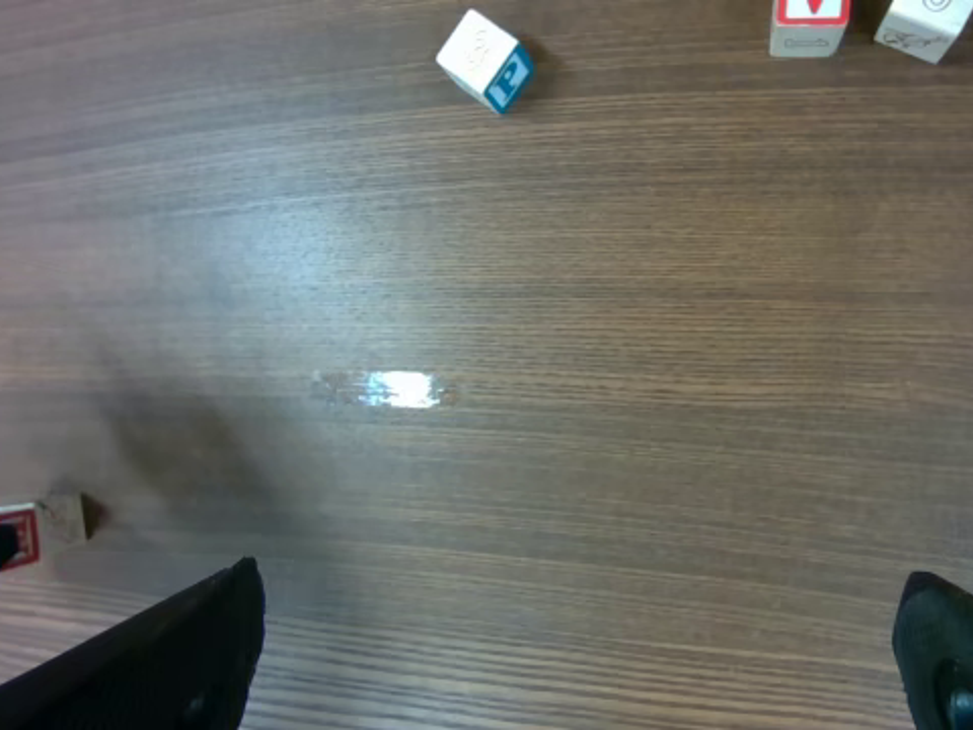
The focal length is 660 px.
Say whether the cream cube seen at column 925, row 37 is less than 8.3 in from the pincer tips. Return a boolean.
false
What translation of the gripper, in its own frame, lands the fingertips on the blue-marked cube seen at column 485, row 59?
left 1.8 in / up 2.9 in / forward 10.6 in
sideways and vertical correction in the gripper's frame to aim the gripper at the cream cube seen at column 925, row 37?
right 5.8 in / up 3.2 in
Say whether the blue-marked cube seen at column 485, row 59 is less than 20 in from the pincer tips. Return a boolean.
true
